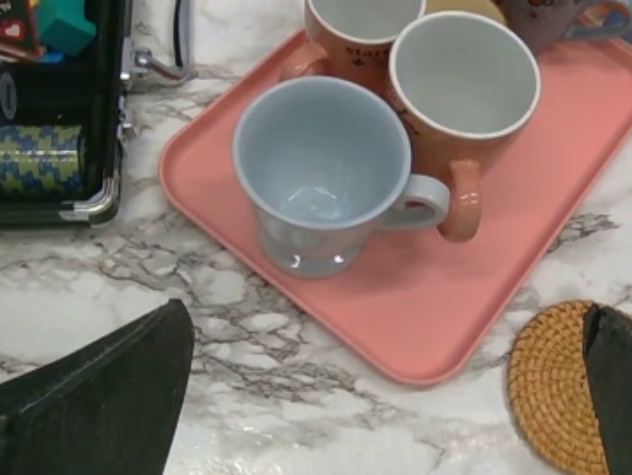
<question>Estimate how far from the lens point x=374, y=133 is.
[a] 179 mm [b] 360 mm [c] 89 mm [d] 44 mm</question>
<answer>b</answer>
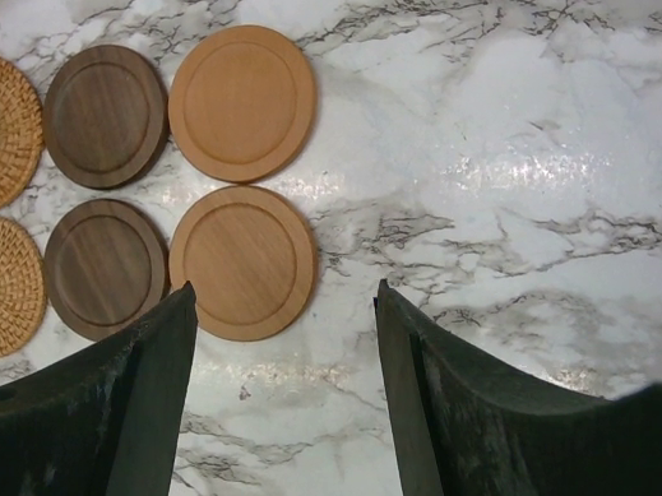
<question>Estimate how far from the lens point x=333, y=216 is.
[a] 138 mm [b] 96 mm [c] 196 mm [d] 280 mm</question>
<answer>d</answer>
